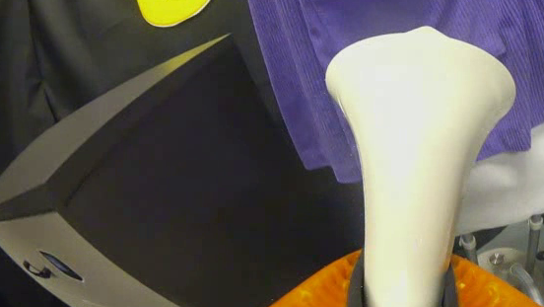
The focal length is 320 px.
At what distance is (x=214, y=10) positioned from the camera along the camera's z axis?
2.611 feet

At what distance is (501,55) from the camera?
0.183 metres

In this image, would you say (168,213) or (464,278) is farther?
(168,213)

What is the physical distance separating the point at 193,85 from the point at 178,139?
2.41 inches

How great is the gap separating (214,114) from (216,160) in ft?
0.161

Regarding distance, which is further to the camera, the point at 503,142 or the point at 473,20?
the point at 503,142

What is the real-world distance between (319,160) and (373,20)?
18.2cm

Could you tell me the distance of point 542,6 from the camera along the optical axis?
150 millimetres

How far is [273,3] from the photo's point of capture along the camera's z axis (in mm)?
268

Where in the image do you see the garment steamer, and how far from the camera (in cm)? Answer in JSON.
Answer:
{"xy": [416, 143], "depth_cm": 11.0}

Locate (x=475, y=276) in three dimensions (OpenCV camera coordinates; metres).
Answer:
(0.070, 0.057, 0.096)

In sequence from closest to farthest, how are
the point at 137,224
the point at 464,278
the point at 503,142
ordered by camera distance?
the point at 464,278 < the point at 137,224 < the point at 503,142

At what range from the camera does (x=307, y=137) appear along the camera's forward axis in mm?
340

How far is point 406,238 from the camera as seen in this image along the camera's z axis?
107mm

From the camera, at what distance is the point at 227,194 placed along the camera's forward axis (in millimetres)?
266

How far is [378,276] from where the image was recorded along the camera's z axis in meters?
0.110

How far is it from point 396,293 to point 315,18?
22.7 centimetres

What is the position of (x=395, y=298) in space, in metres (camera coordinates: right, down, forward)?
(0.039, 0.062, 0.102)
